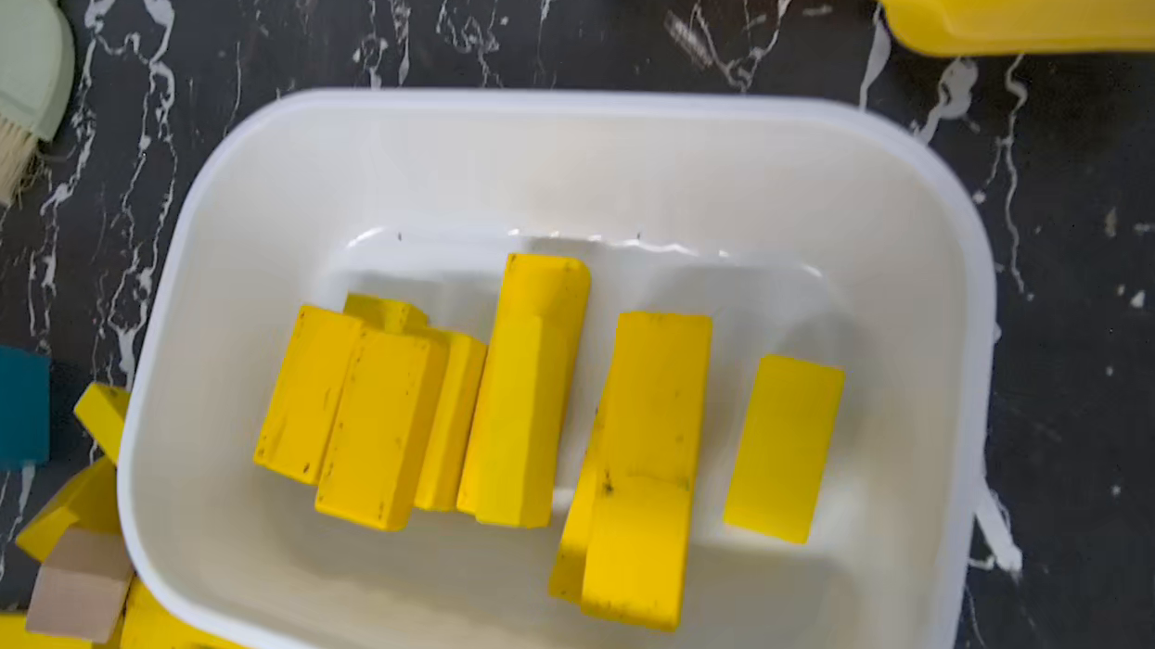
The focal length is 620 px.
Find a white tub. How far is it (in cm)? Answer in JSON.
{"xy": [781, 218], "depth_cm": 19.9}
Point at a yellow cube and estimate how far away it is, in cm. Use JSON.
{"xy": [323, 342], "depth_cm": 23.0}
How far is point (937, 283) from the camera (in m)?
0.157
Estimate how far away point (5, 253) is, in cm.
33.1
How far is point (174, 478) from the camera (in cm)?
21.4
